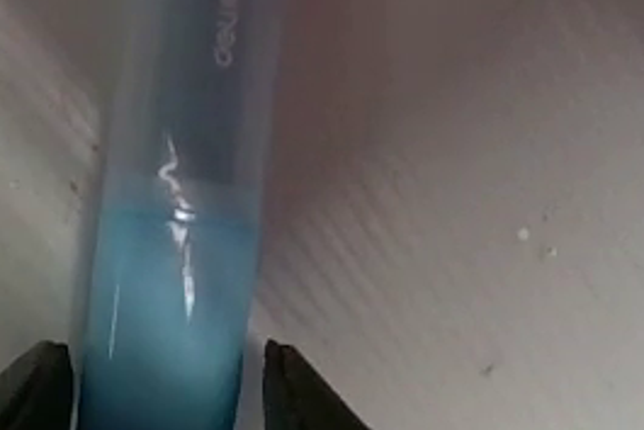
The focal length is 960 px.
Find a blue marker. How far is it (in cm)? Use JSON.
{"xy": [173, 266], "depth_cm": 13.9}
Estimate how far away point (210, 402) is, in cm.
13.9
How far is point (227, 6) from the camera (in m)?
0.143
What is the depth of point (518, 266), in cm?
16.5
